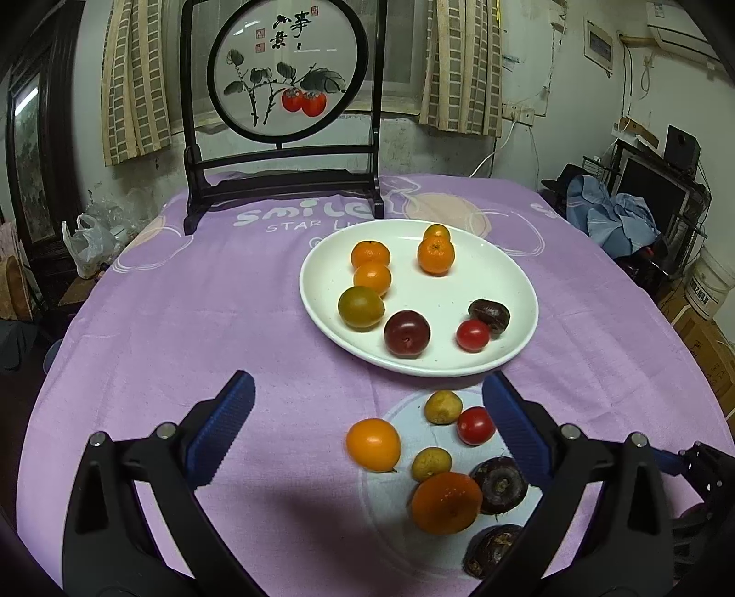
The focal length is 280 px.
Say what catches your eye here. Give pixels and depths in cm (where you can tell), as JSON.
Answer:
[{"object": "purple cloth", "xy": [183, 298], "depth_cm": 28.3}, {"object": "large orange", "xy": [446, 502], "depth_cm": 12.5}, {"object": "white plate", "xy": [514, 271], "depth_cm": 31.2}, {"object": "round painted screen", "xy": [285, 92], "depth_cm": 36.7}, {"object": "red tomato", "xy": [475, 425], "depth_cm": 17.4}, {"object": "bucket", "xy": [709, 284]}]

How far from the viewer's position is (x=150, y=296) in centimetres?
27.7

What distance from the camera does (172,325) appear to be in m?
0.250

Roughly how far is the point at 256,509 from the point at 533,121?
153.0 centimetres

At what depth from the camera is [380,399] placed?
215 mm

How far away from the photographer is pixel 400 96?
0.928 metres

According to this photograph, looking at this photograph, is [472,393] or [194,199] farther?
[194,199]

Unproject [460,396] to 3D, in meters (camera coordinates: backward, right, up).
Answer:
(-0.216, 0.078, -0.088)

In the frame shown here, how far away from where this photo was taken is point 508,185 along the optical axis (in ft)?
2.042

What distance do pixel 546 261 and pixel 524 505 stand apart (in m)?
0.353

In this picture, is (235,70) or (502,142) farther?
(502,142)

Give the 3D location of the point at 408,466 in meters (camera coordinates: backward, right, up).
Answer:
(-0.171, 0.029, -0.125)

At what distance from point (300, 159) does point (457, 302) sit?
958 millimetres

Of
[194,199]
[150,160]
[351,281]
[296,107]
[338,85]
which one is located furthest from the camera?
[150,160]

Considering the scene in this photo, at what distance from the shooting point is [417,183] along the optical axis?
1.887ft

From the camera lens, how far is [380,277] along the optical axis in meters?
0.281

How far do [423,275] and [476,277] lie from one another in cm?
7.0

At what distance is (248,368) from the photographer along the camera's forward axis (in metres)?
0.227
